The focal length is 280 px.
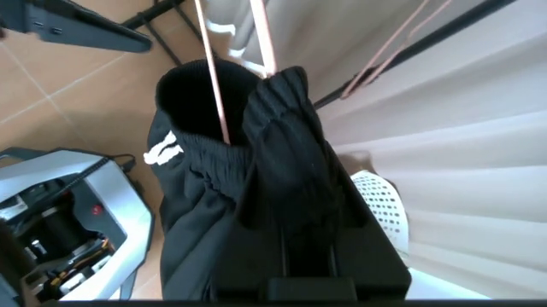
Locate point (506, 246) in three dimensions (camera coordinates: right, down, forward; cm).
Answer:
(73.2, 29.3, 84.9)

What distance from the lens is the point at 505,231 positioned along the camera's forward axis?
0.82 m

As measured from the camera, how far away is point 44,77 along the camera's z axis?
1.06 m

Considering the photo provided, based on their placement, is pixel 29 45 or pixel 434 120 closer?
pixel 434 120

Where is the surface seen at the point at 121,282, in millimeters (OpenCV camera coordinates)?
(-479, 411, 862)

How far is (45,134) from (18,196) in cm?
32.4

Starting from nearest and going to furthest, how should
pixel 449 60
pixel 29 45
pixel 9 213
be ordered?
1. pixel 449 60
2. pixel 9 213
3. pixel 29 45

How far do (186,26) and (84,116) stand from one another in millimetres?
609

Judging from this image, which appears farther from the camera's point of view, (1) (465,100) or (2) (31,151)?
(2) (31,151)

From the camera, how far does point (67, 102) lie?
1.07 metres

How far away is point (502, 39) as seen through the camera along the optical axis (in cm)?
53.4

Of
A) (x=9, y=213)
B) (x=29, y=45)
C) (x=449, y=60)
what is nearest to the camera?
(x=449, y=60)

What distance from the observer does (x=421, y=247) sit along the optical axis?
1.19 m

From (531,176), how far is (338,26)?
0.64 m

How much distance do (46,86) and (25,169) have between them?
422 mm

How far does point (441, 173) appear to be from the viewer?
86.7cm

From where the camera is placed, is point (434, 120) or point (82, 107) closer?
point (434, 120)

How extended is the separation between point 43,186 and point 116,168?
21.0cm

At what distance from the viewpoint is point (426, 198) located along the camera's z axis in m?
1.01

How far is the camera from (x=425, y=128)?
0.79m

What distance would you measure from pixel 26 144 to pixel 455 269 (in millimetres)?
1732

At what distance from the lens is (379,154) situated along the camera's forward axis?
1073mm

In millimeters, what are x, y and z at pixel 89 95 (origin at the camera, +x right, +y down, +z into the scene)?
(-749, -236, 1110)
